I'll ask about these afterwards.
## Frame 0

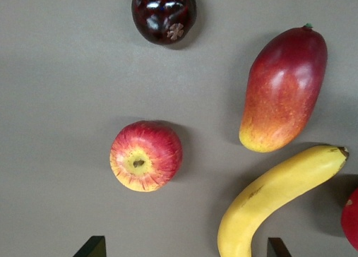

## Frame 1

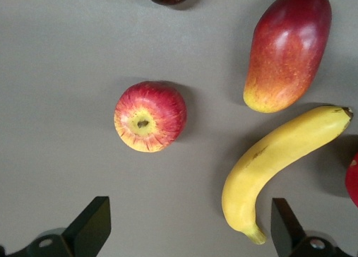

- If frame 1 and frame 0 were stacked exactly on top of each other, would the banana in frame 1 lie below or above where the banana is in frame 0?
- above
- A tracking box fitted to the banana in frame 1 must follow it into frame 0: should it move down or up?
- down
